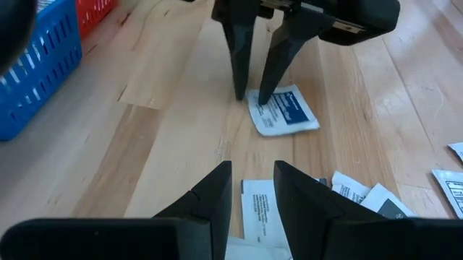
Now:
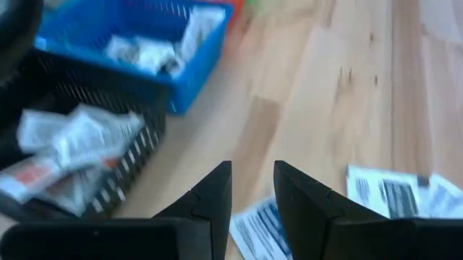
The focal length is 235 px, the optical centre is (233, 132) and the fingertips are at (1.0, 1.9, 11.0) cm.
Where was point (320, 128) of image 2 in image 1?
[209, 138]
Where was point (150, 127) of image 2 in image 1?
out of view
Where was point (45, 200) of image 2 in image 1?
out of view
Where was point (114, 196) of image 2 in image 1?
out of view
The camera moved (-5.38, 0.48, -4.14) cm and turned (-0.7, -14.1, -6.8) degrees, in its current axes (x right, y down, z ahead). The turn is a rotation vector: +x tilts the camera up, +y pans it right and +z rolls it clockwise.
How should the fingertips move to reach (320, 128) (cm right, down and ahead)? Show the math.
In image 1: (209, 138)
Lens distortion: small
Without the rotation = (209, 138) rotated by (0.7, 14.1, 6.8) degrees = (267, 136)
Shift in x = 267 - 320 = -53 px
Pixels from centre = 267 - 233 = 34 px
Depth = (focal length * move right - pixels from centre * move ahead) / shift = (235 * (-5.38) - 34 * (-4.14)) / (-53) = (-1264.3 - (-140.76)) / (-53) = -1123.54 / (-53) = 21.2 cm
Right of the camera = (x - centre x) * depth / focal length = (320 - 233) * 21.2 / 235 = 7.8 cm
Down from the camera = (y - centre y) * depth / focal length = (128 - 132) * 21.2 / 235 = -0.4 cm
From the fingertips = (right, down, depth) - fingertips = (7.8, -0.4, 21.2) - (1.0, 1.9, 11.0) = (6.8, -2.3, 10.2) cm
Between the fingers? no
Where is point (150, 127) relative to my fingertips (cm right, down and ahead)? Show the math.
In image 1: out of view, so can't triangulate
Depth: about 16.6 cm
Right of the camera = (x - centre x) * depth / focal length = (150 - 233) * 16.6 / 235 = -5.9 cm
Down from the camera = (y - centre y) * depth / focal length = (127 - 132) * 16.6 / 235 = -0.4 cm
From the fingertips = (right, down, depth) - fingertips = (-5.9, -0.4, 16.6) - (1.0, 1.9, 11.0) = (-6.9, -2.3, 5.6) cm
Between the fingers? no
